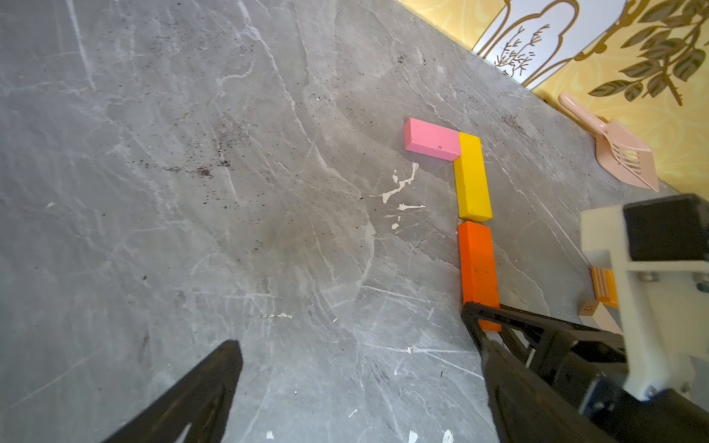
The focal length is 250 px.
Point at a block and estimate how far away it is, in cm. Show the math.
Position in the image: (429, 139)
Edge pixels: (428, 155), (436, 125)
Apparent size = √((436 - 428)² + (155 - 125)²) = 31 px
True size ≈ 3.2 cm
Distance from the camera = focal length · true size / apparent size = 250 · 3.2 / 31 = 25.8 cm
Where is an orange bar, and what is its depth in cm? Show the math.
Position in the image: (478, 274)
Edge pixels: (460, 266), (494, 263)
Apparent size = √((494 - 460)² + (266 - 263)²) = 34 px
True size ≈ 3.2 cm
Distance from the camera = focal length · true size / apparent size = 250 · 3.2 / 34 = 23.5 cm
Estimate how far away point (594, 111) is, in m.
0.41
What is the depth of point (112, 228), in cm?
15.7
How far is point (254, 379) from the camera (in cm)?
15.7
